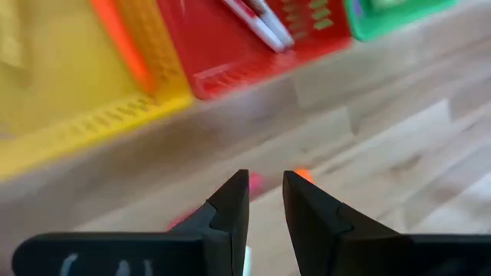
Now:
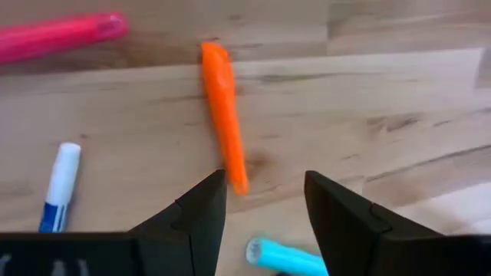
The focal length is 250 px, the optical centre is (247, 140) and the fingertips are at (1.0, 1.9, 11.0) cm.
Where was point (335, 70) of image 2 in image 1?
[363, 150]
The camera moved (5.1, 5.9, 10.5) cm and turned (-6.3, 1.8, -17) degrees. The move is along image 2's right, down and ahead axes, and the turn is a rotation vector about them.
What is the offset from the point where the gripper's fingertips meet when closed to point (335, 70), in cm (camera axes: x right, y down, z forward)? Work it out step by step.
In image 1: (363, 150)
Lens distortion: small
Without the rotation = (363, 150) rotated by (6.3, -1.8, 17) degrees = (349, 155)
Shift in y = 155 − 70 = 85 px
Pixels from centre = 155 − 140 = 15 px
Depth = (focal length × move down − pixels from centre × move ahead) / shift = (250 × 5.9 − 15 × 10.5) / 85 = (1475 − 157.5) / 85 = 1317.5 / 85 = 15.5 cm
Right of the camera = (x − centre x) × depth / focal length = (335 − 247) × 15.5 / 250 = 5.5 cm
Down from the camera = (y − centre y) × depth / focal length = (70 − 140) × 15.5 / 250 = -4.3 cm
From the fingertips = (right, down, depth) − fingertips = (5.5, -4.3, 15.5) − (1.0, 1.9, 11.0) = (4.5, -6.2, 4.5) cm
Would closing now pinch that exact spot? no
